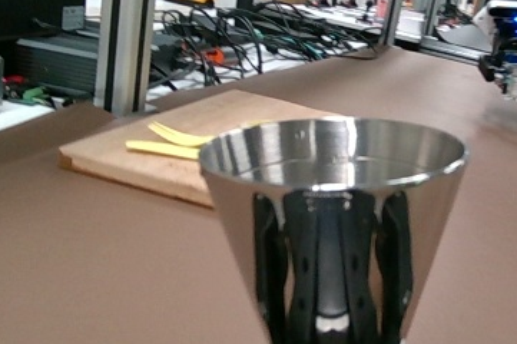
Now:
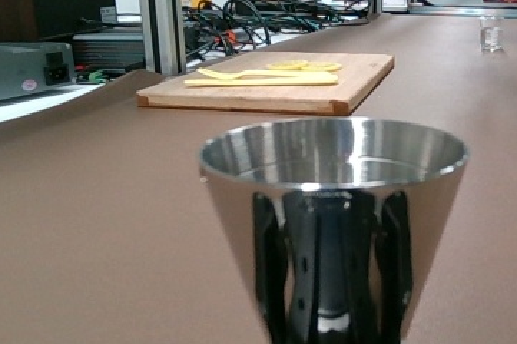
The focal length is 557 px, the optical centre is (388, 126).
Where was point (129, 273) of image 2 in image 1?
out of view
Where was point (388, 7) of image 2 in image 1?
[401, 35]
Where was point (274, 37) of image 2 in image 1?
[267, 64]
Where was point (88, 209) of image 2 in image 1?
out of view
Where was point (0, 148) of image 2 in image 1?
out of view
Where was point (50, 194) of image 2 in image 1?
out of view
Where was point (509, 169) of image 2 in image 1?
out of view
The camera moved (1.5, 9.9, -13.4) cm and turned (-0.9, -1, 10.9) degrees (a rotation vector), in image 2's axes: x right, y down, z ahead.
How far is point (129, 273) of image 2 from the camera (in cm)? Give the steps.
Match in image 1: out of view, so can't triangulate
Estimated depth ≈ 27.6 cm
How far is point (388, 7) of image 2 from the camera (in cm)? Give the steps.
Match in image 1: (401, 35)
Lens distortion: small
With the camera's turn undone = (401, 35) rotated by (0.9, 1, -10.9) degrees = (392, 24)
Parallax in y = 24 - 7 = 17 px
Pixels from centre = 24 - 126 = -102 px
Depth = (focal length * move down - pixels from centre * move ahead) / parallax = (557 * 9.9 - (-102) * (-13.4)) / 17 = (5514.3 - 1366.8) / 17 = 4147.5 / 17 = 244.0 cm
